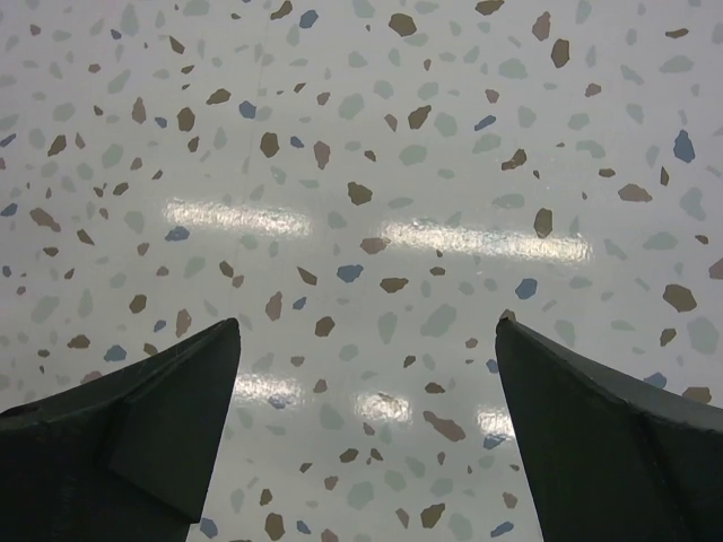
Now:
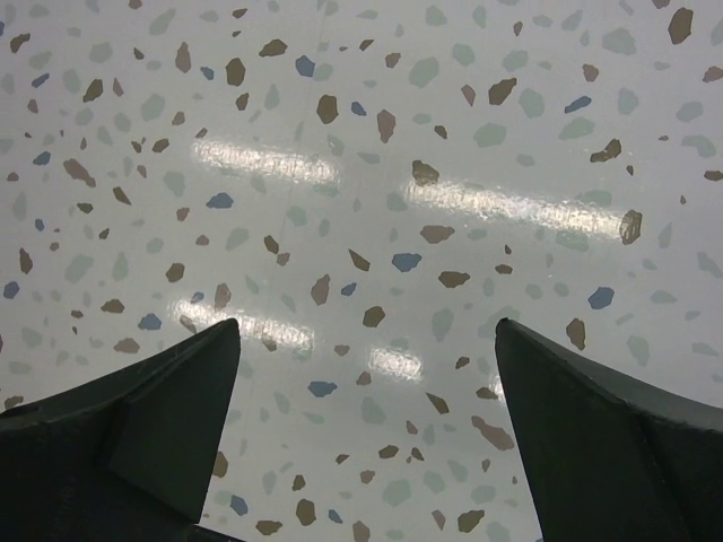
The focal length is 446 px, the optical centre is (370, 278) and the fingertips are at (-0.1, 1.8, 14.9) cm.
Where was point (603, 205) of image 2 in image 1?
[518, 206]
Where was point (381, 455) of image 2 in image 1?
[342, 460]
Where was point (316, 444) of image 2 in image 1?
[280, 455]
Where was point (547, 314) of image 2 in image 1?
[481, 308]
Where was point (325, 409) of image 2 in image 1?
[286, 420]
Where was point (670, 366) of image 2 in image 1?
[595, 344]
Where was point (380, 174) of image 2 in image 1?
[320, 197]
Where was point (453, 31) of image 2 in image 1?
[373, 70]
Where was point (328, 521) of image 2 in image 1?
[296, 532]
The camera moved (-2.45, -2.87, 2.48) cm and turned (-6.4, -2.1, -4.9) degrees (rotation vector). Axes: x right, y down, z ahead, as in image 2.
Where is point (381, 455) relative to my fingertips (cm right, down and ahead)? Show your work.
Match in image 1: (342, 460)
Lens distortion: small
Without the rotation = (342, 460) rotated by (6.4, 2.1, 4.9) degrees = (346, 402)
Disparity in y = 402 − 455 = -53 px
Pixels from centre = 402 − 278 = 124 px
Depth = (focal length × move down − pixels from centre × move ahead) / disparity = (446 × (-2.87) − 124 × 2.48) / (-53) = (-1280.02 − 307.52) / (-53) = -1587.54 / (-53) = 30.0 cm
Right of the camera = (x − centre x) × depth / focal length = (381 − 370) × 30.0 / 446 = 0.7 cm
Down from the camera = (y − centre y) × depth / focal length = (455 − 278) × 30.0 / 446 = 11.9 cm
Offset = (right, down, depth) − fingertips = (0.7, 11.9, 30.0) − (-0.1, 1.8, 14.9) = (0.8, 10.1, 15.1) cm
Is that point where the fingertips would close? no
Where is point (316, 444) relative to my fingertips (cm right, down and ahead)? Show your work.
Match in image 1: (280, 455)
Lens distortion: small
Without the rotation = (280, 455) rotated by (6.4, 2.1, 4.9) degrees = (288, 391)
Disparity in y = 391 − 444 = -53 px
Pixels from centre = 391 − 278 = 113 px
Depth = (focal length × move down − pixels from centre × move ahead) / disparity = (446 × (-2.87) − 113 × 2.48) / (-53) = (-1280.02 − 280.24) / (-53) = -1560.26 / (-53) = 29.4 cm
Right of the camera = (x − centre x) × depth / focal length = (316 − 370) × 29.4 / 446 = -3.6 cm
Down from the camera = (y − centre y) × depth / focal length = (444 − 278) × 29.4 / 446 = 10.9 cm
Offset = (right, down, depth) − fingertips = (-3.6, 10.9, 29.4) − (-0.1, 1.8, 14.9) = (-3.5, 9.1, 14.5) cm
Is that point where the fingertips would close? no
